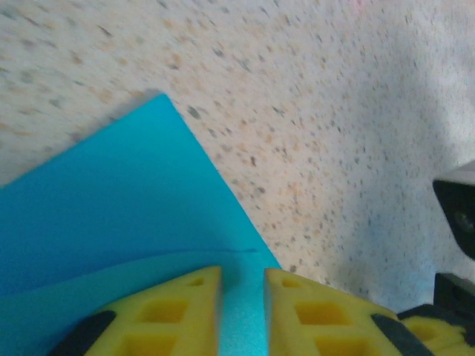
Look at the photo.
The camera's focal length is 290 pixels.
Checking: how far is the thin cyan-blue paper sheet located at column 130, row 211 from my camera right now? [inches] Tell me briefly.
3.2 in from the camera.

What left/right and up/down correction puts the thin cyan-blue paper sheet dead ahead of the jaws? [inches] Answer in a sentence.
1.2 in to the left and 1.1 in up should do it.

